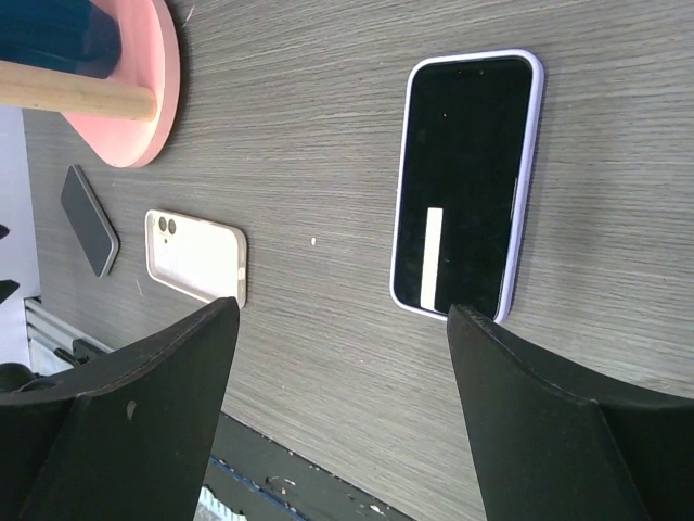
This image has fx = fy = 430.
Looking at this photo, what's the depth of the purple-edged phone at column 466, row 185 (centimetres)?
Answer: 23.7 cm
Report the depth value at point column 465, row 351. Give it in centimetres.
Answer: 12.4 cm
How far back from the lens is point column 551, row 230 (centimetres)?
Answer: 22.5 cm
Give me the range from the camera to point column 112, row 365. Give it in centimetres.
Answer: 8.5 cm
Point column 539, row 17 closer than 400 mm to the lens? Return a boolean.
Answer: True
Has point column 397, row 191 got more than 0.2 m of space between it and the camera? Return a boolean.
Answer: True
